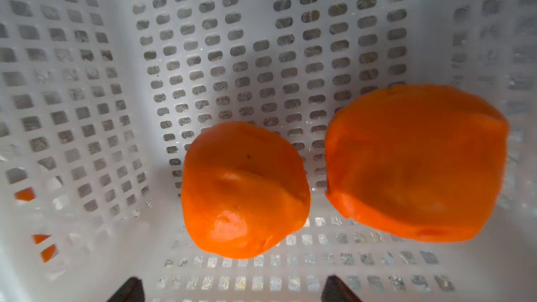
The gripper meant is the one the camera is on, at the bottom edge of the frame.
> what move, relative to the hand itself, reaches the white perforated basket located at (79, 53)
Give it in centimetres. Positive means right and down and forward.
-9.7, -7.3, +9.5
> What is the lateral distance, with direction, from the gripper tips to the pinched orange located at (244, 185), in centimetres? Count right as positive.
+0.3
